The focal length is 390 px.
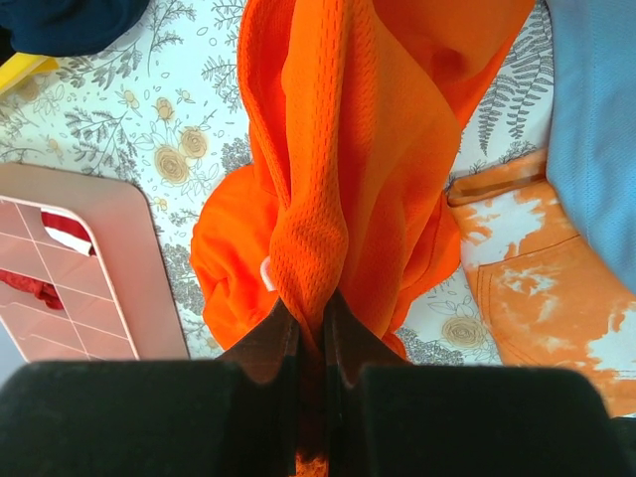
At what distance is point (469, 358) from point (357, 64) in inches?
13.81

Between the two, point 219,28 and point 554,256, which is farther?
point 219,28

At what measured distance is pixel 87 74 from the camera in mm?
363

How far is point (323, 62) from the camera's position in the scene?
9.5cm

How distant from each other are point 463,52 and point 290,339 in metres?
0.160

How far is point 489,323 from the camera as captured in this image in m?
0.320

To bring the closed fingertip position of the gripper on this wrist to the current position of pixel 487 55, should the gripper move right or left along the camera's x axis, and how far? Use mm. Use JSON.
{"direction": "right", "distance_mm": 85}

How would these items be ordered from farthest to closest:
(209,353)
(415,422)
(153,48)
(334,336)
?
(209,353)
(153,48)
(334,336)
(415,422)

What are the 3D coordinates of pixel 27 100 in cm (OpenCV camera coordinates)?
(-30.7, -15.0, 40.7)

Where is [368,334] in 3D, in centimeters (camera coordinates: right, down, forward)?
(1.2, 2.2, 9.4)

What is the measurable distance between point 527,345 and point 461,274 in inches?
2.98

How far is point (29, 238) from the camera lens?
1.374ft

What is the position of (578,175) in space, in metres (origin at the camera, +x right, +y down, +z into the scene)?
(0.154, -0.040, 0.229)

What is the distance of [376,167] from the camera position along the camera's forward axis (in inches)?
4.85

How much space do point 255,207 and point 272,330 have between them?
254mm

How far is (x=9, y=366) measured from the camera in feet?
1.933

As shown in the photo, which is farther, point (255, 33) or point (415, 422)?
point (255, 33)

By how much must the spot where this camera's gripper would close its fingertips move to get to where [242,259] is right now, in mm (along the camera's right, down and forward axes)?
(-68, -4, 209)

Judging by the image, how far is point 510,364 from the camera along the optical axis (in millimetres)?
336

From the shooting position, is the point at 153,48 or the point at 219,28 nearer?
the point at 219,28

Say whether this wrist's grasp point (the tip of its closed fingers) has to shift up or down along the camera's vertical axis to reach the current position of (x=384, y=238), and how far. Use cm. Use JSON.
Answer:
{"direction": "up", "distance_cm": 2.1}

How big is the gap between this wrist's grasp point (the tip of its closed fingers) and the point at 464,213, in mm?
161

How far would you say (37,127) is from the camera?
423 mm

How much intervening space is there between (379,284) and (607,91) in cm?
18.9

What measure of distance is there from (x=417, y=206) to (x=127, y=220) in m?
0.328

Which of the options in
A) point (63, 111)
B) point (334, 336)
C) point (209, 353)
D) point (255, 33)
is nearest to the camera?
point (334, 336)

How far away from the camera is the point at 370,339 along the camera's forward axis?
0.091m
